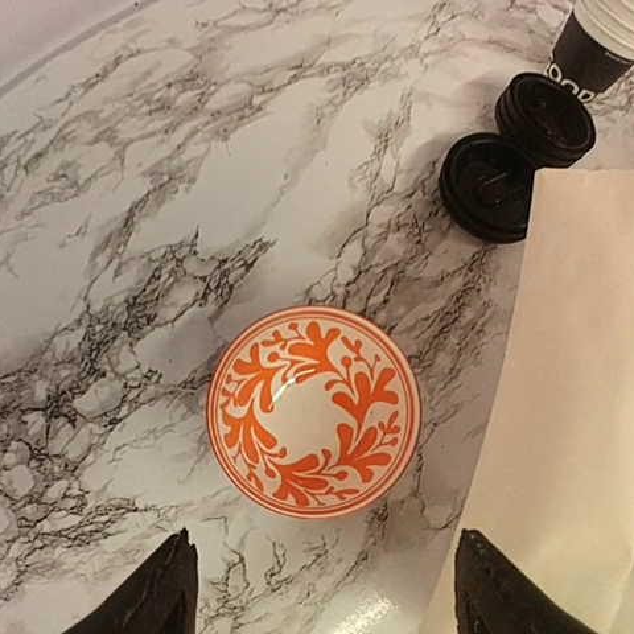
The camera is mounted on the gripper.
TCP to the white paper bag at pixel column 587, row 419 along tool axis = 6.1 centimetres
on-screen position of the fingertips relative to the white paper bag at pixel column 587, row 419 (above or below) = below
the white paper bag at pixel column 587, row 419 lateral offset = 10.4 centimetres to the right
